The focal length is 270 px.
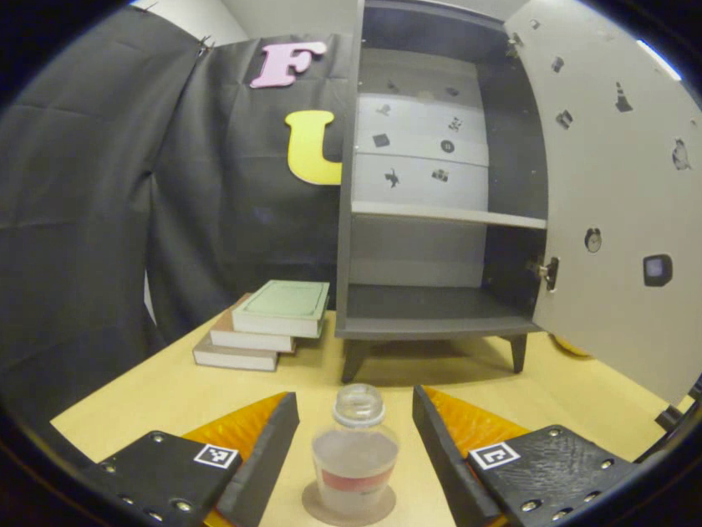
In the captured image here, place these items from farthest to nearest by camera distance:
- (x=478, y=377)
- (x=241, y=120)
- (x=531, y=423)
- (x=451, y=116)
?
(x=241, y=120), (x=451, y=116), (x=478, y=377), (x=531, y=423)

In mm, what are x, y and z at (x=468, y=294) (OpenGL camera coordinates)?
(282, -86, -593)

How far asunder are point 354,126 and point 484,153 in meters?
0.472

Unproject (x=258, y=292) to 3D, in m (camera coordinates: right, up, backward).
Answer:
(-0.223, -0.079, -0.612)

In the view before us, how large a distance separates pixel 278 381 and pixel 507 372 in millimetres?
474

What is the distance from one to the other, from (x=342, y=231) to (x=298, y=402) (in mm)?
330

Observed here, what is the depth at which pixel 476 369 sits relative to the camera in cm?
48.8

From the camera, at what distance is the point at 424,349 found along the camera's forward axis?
58.9 cm

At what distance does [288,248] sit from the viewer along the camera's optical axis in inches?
32.76

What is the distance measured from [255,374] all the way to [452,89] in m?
0.972

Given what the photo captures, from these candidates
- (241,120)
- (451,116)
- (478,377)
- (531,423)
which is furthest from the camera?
(241,120)

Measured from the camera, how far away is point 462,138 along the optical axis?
0.617 metres

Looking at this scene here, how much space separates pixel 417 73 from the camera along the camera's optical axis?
1.910 feet

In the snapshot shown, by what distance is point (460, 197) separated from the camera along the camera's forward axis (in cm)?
64.5

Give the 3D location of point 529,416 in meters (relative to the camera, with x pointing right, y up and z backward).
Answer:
(0.305, -0.301, -0.307)

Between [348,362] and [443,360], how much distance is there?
223mm

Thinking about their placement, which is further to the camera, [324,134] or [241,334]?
[324,134]

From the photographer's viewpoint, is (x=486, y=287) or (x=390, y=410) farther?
(x=486, y=287)

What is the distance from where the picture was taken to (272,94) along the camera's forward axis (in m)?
0.775

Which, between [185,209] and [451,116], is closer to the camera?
[451,116]

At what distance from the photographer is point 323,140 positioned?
2.577 feet

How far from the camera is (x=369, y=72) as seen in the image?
0.586m

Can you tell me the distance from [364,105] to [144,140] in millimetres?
781
